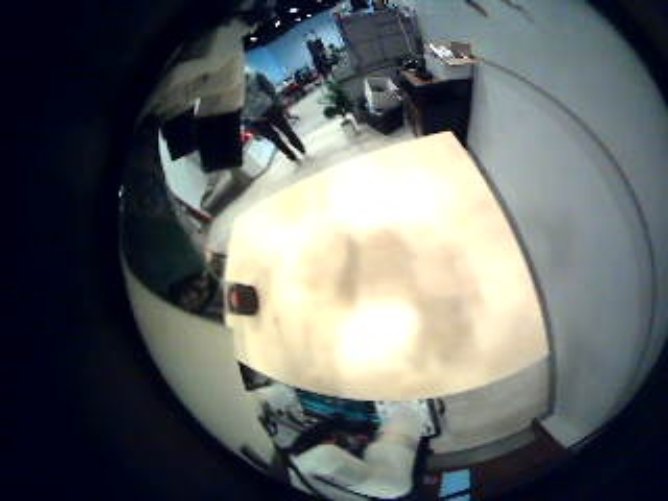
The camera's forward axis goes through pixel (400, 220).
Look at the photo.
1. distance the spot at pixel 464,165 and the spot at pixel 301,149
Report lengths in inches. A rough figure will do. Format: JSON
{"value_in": 87}
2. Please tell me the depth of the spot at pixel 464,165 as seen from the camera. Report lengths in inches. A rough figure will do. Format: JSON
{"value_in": 18}
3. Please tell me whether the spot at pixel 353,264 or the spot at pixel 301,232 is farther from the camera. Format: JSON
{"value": "spot at pixel 301,232"}
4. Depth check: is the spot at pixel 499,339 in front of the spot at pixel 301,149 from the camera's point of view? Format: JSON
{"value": true}
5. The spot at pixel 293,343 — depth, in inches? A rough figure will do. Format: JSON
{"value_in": 13}
